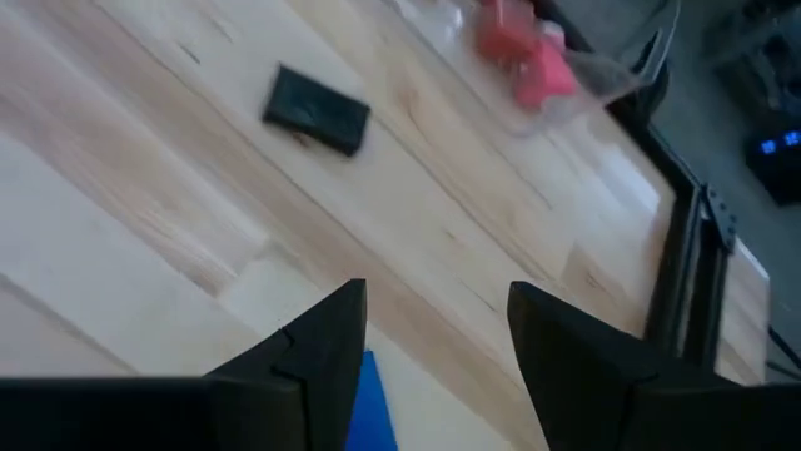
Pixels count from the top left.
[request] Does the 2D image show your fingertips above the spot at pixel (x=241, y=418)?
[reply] Yes.
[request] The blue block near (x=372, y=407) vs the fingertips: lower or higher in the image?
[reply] In the image, the blue block near (x=372, y=407) appears lower than the fingertips.
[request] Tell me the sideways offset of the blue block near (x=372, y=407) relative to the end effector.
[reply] Best guess: 1.0 in to the left.
